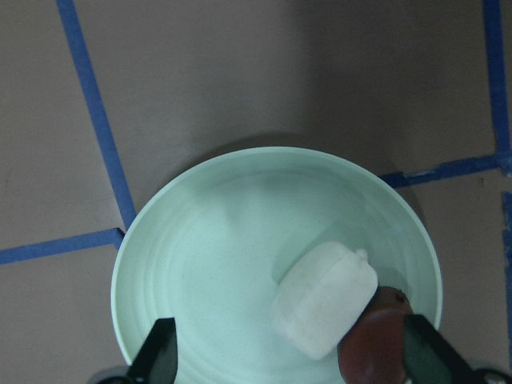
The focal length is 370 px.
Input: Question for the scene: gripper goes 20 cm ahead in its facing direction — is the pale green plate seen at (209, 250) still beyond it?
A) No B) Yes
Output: A
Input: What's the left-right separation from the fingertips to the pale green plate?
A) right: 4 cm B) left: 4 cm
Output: B
